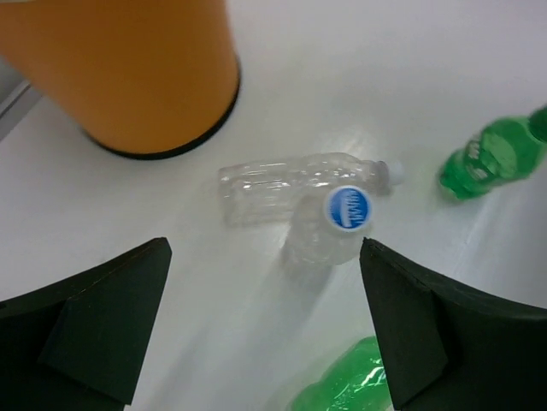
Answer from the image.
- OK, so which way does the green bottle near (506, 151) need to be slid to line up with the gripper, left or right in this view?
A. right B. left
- B. left
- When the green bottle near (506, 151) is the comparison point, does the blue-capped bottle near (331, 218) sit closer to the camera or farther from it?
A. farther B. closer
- B. closer
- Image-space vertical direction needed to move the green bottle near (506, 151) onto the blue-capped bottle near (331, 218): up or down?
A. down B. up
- A. down
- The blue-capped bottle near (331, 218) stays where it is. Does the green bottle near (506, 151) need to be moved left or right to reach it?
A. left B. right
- A. left
